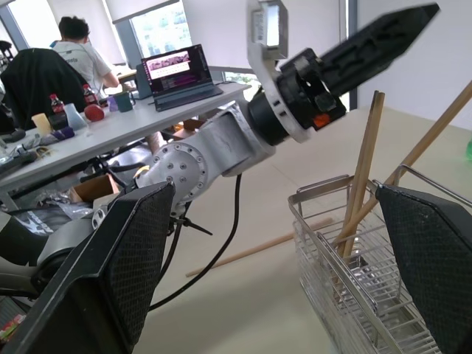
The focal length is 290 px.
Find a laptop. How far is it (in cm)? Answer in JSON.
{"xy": [179, 77], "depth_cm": 145.7}
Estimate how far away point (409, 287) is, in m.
0.083
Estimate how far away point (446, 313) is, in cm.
6.9
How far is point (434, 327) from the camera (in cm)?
7.2
